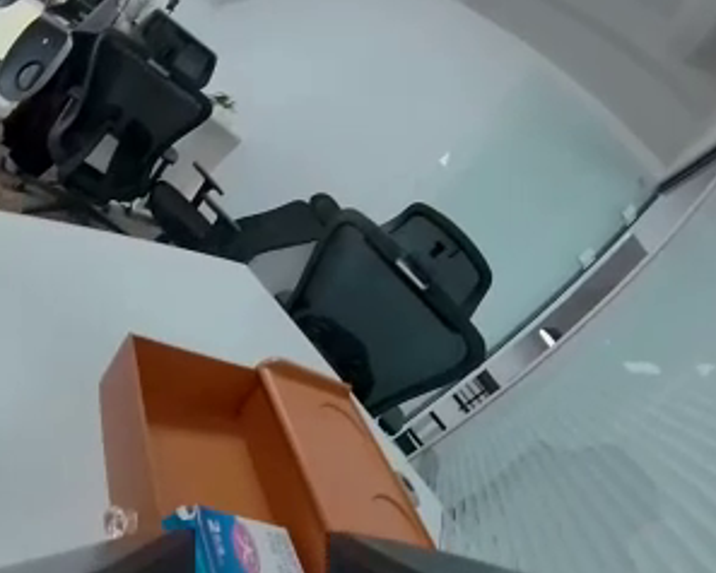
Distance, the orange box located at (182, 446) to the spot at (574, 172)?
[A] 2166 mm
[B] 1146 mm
A
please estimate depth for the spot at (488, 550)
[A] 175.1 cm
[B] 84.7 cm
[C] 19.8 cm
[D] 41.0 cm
D
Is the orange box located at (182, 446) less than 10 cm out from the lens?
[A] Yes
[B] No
B
